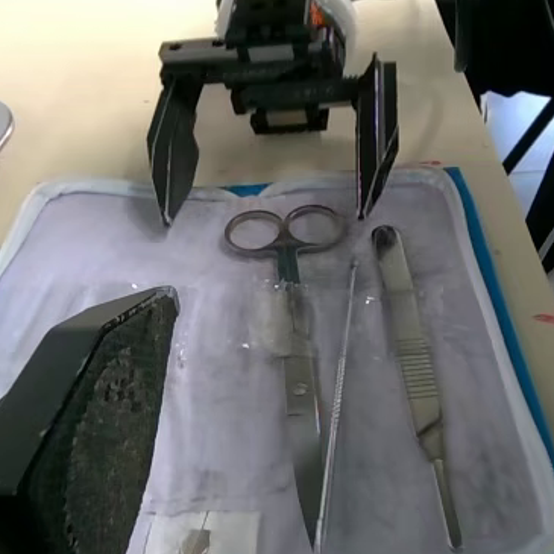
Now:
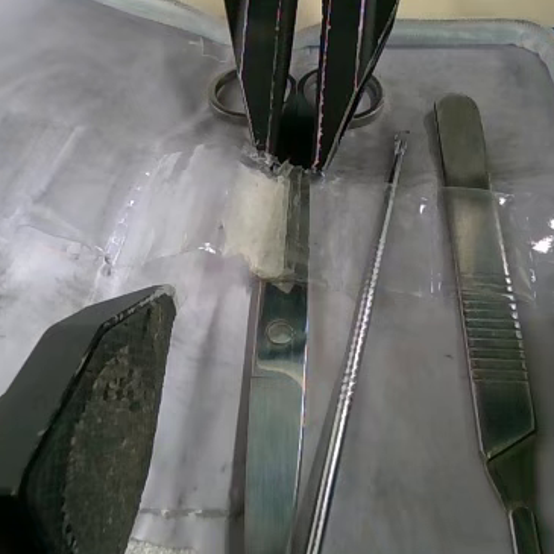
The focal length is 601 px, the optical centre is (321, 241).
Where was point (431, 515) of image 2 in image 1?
[389, 474]
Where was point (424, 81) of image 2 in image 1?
[365, 216]
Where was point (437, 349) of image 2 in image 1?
[386, 386]
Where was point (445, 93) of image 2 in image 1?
[378, 224]
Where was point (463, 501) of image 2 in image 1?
[406, 465]
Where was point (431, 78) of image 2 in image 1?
[370, 213]
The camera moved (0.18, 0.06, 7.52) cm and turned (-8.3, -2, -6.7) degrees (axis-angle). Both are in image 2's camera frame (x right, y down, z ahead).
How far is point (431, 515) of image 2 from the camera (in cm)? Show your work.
Same point in image 1: (389, 474)
Lens distortion: small
Corrected for the turn = (389, 474) rotated by (8.3, 2, 6.7) degrees = (385, 387)
Shift in y = 387 - 515 = -128 px
Pixels from centre = 387 - 241 = 146 px
Depth = (focal length · move down - pixels from centre · move ahead) / shift = (601 · 0.06 - 146 · 7.52) / (-128) = (36.06 - 1097.92) / (-128) = -1061.86 / (-128) = 8.3 cm
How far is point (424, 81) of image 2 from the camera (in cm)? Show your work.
Same point in image 1: (365, 216)
Lens distortion: small
Corrected for the turn = (365, 216) rotated by (8.3, 2, 6.7) degrees = (395, 134)
Shift in y = 134 - 81 = 53 px
Pixels from centre = 134 - 241 = -107 px
Depth = (focal length · move down - pixels from centre · move ahead) / shift = (601 · 0.06 - (-107) · 7.52) / 53 = (36.06 - (-804.64)) / 53 = 840.7 / 53 = 15.9 cm
